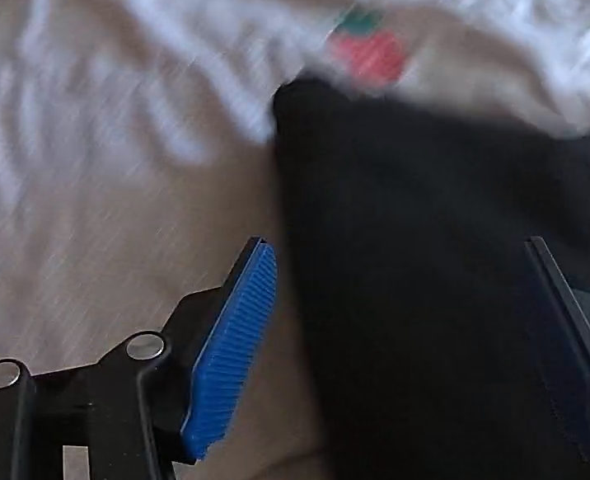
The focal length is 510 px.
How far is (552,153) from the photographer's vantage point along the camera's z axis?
250 mm

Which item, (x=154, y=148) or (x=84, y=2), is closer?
(x=154, y=148)

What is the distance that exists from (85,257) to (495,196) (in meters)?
0.212

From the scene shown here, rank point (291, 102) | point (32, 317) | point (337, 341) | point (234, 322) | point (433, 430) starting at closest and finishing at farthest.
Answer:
point (234, 322) < point (433, 430) < point (337, 341) < point (32, 317) < point (291, 102)

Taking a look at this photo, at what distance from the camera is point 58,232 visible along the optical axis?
10.00 inches

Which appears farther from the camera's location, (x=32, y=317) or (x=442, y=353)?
(x=32, y=317)

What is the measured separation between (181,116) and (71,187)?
7.9 cm

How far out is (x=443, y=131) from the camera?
0.259m

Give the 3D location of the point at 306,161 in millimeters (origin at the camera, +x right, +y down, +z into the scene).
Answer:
(5, -39, 249)

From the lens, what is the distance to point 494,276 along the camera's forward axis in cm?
21.1

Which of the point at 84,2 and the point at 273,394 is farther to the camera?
the point at 84,2

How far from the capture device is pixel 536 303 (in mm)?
97

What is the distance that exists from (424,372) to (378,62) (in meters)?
0.218

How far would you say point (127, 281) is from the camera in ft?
0.808

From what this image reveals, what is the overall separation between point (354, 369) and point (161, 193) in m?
0.140

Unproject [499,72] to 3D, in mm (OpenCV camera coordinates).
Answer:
(141, -114, 316)

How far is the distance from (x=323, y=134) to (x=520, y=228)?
0.109 meters

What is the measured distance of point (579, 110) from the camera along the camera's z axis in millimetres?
310

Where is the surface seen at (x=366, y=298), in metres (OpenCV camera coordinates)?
(0.029, 0.025, 0.208)

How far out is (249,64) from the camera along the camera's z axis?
1.028ft

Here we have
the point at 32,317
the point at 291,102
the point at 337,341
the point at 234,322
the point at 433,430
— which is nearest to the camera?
the point at 234,322

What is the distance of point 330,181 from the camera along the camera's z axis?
0.782ft

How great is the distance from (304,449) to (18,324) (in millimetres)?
149
